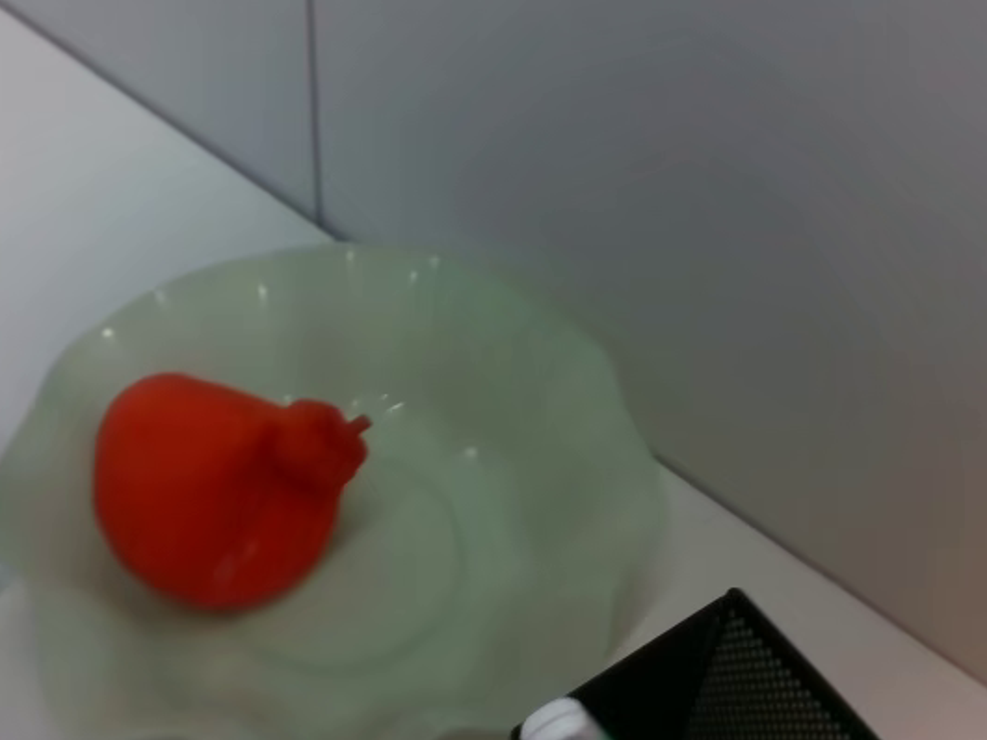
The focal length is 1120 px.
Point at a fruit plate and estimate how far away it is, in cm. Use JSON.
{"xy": [502, 504], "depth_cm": 41.9}
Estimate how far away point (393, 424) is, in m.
0.444
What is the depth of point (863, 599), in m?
0.406
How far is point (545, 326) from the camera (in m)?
0.417
